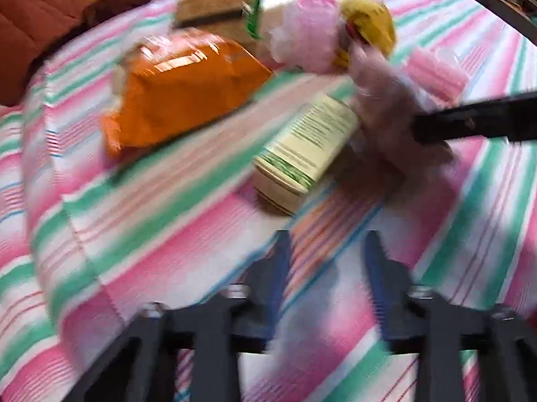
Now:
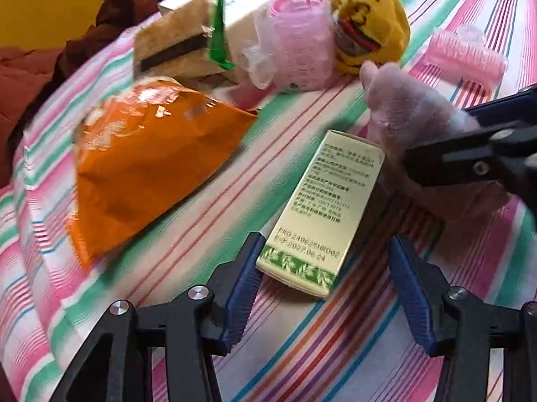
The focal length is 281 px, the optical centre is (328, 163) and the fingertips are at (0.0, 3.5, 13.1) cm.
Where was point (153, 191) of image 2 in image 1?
[182, 110]
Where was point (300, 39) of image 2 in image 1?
[314, 31]
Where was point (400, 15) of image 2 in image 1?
[391, 28]
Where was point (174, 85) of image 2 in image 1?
[219, 36]
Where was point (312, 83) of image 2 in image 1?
[313, 67]
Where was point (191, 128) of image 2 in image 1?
[227, 68]
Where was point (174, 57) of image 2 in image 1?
[212, 22]
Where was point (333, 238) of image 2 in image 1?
[315, 156]
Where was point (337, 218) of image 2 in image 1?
[320, 145]
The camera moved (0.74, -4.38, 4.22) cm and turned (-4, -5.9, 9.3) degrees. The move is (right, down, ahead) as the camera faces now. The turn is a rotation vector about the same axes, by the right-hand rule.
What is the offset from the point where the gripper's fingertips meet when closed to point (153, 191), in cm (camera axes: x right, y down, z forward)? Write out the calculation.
Match in image 1: (182, 110)
Lens distortion: too large to triangulate
Estimated depth ≈ 11.4 cm
Right of the camera ≈ -8.3 cm
Down from the camera ≈ 1.3 cm
From the fingertips = (right, down, depth) - fingertips = (-8.3, 1.3, 11.4) - (0.0, 3.5, 13.1) = (-8.3, -2.2, -1.7) cm
Between the fingers? no
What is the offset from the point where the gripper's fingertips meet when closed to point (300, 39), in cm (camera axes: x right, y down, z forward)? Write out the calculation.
Match in image 1: (314, 31)
Lens distortion: too large to triangulate
Estimated depth ≈ 15.0 cm
Right of the camera ≈ -1.6 cm
Down from the camera ≈ -7.1 cm
From the fingertips = (right, down, depth) - fingertips = (-1.6, -7.1, 15.0) - (0.0, 3.5, 13.1) = (-1.6, -10.6, 1.9) cm
Between the fingers? no
